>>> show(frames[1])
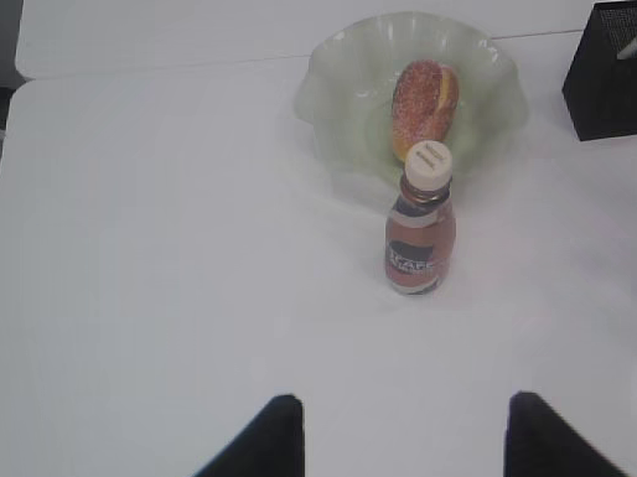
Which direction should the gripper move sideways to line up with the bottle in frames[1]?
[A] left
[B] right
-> [B]
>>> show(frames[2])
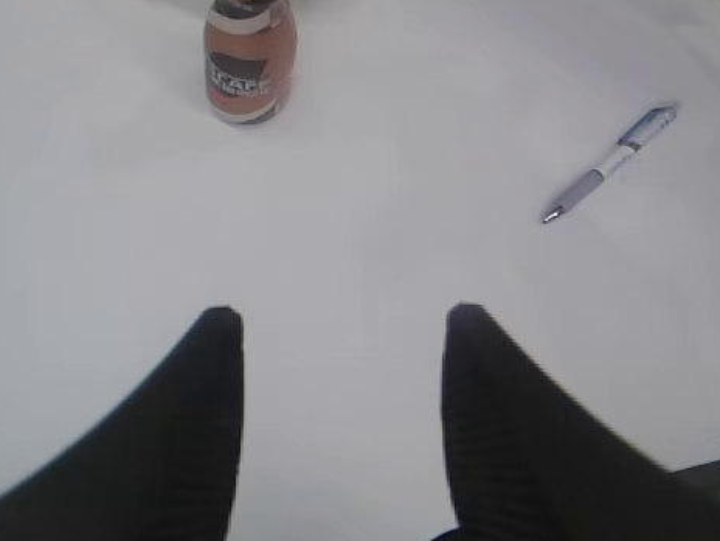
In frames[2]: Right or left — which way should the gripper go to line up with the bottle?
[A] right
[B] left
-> [B]
